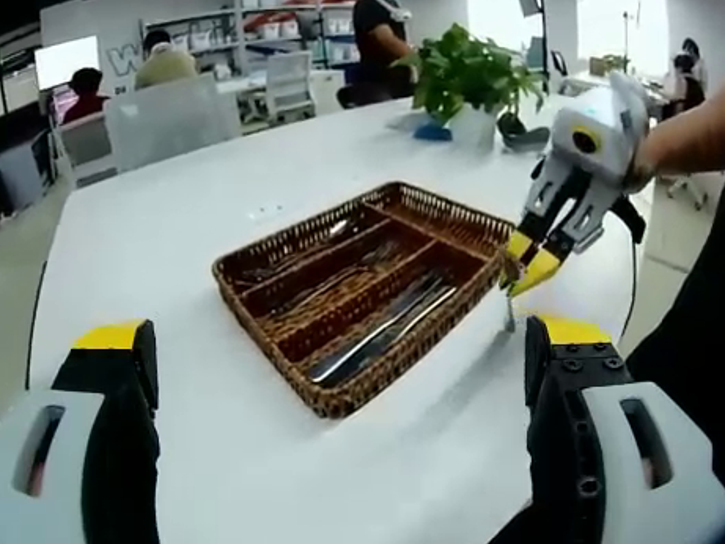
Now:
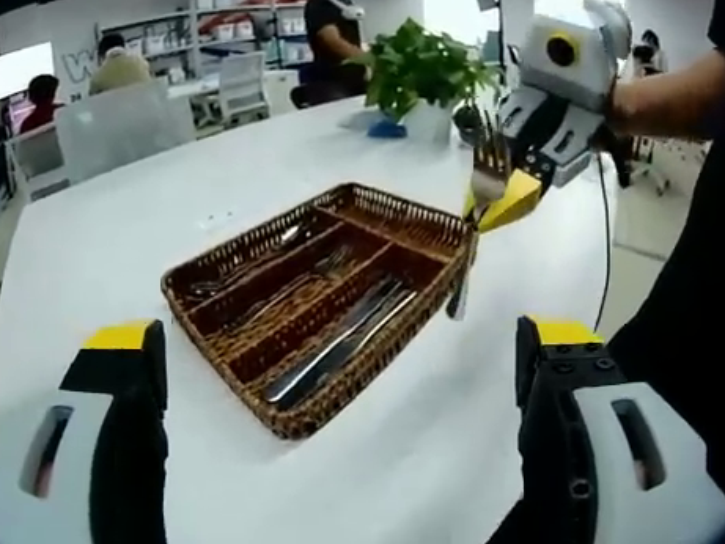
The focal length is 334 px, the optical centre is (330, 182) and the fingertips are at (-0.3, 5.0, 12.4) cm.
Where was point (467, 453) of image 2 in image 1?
[499, 441]
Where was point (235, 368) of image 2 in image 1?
[283, 348]
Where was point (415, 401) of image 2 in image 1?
[452, 388]
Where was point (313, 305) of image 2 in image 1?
[359, 294]
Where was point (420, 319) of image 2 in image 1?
[459, 313]
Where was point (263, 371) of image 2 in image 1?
[308, 354]
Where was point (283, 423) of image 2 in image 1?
[325, 401]
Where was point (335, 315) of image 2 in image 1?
[379, 305]
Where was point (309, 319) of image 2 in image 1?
[354, 307]
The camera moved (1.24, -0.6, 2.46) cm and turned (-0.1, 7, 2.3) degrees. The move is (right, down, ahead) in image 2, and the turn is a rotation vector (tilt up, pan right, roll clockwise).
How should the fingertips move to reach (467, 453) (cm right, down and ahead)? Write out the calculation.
Match in image 1: (499, 441)
Lens distortion: too large to triangulate
Depth by eye ≈ 19.0 cm
Right of the camera ≈ 11.4 cm
Down from the camera ≈ 22.6 cm
From the fingertips = (right, down, depth) - fingertips = (11.4, 22.6, 19.0) - (-0.3, 5.0, 12.4) = (11.7, 17.6, 6.6) cm
Between the fingers? no
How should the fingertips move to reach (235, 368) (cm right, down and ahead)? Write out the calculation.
Match in image 1: (283, 348)
Lens distortion: too large to triangulate
Depth by eye ≈ 26.9 cm
Right of the camera ≈ -9.0 cm
Down from the camera ≈ 17.5 cm
From the fingertips = (right, down, depth) - fingertips = (-9.0, 17.5, 26.9) - (-0.3, 5.0, 12.4) = (-8.7, 12.5, 14.5) cm
Between the fingers? no
